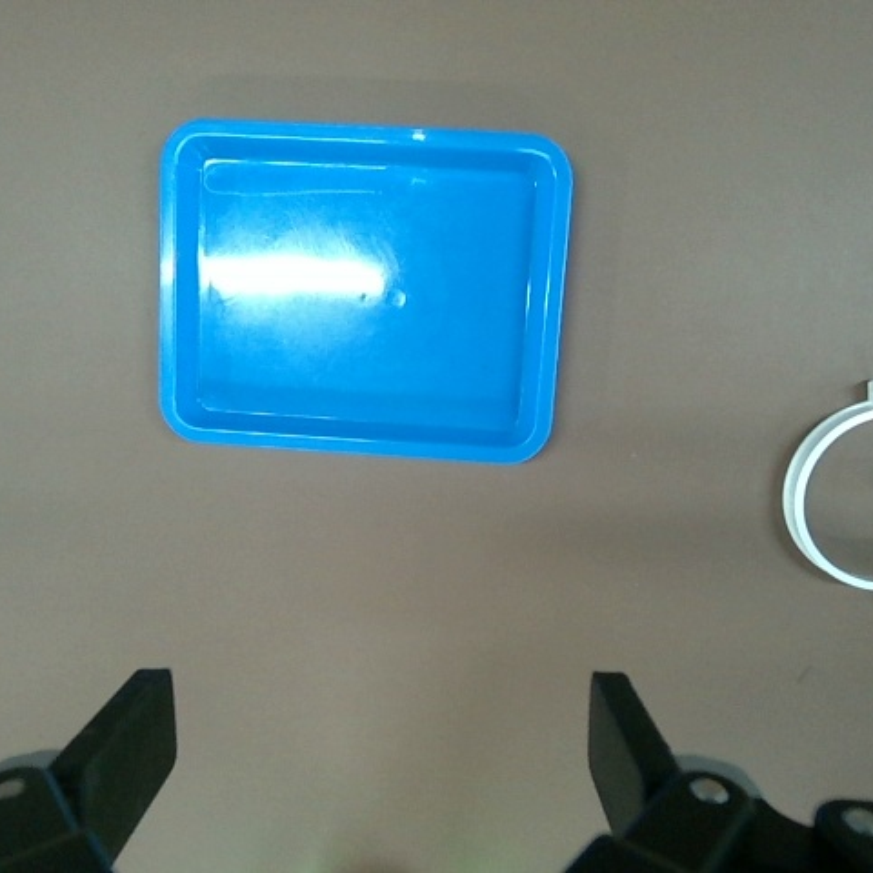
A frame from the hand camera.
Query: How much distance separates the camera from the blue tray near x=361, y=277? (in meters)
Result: Roughly 0.602 m
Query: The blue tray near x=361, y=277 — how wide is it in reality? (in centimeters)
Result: Roughly 33.4 cm
